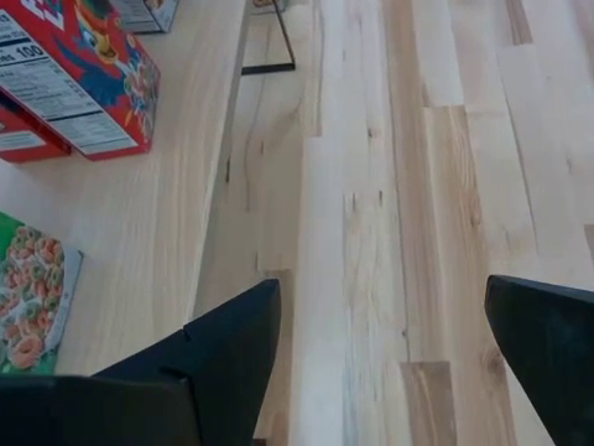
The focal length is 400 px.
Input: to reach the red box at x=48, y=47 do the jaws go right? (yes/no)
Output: no
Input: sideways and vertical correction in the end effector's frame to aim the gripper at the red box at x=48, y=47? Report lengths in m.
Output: left 0.149 m; up 0.071 m
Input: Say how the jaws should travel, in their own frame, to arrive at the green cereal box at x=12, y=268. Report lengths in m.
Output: left 0.167 m; down 0.027 m; forward 0.072 m
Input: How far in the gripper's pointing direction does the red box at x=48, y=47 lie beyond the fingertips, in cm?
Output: 10.5 cm
